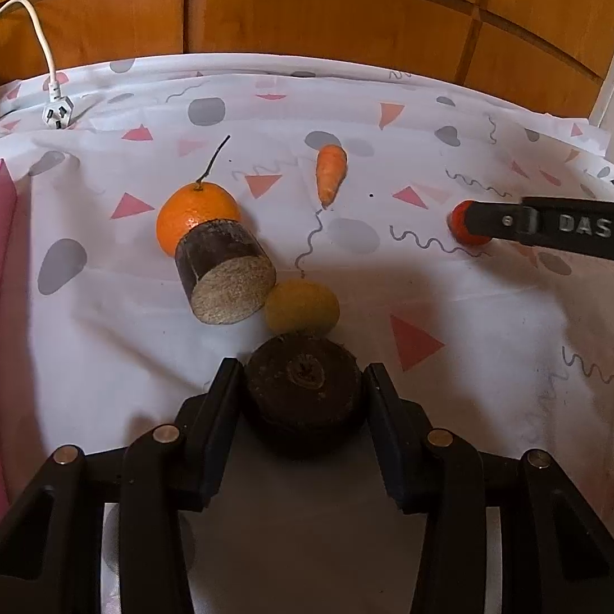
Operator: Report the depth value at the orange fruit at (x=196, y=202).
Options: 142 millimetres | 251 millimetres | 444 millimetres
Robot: 142 millimetres
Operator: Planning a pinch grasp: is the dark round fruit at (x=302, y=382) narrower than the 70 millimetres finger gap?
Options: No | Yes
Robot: Yes
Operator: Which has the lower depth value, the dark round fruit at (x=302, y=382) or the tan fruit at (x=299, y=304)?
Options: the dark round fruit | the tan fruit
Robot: the dark round fruit
